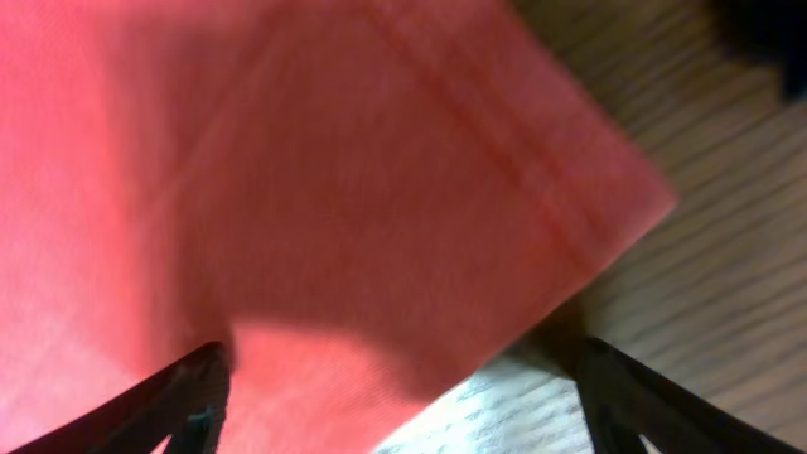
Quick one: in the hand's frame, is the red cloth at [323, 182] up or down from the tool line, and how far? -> 0.043 m up
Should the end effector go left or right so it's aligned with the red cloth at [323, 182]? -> left
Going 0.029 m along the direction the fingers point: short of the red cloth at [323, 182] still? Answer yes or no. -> no
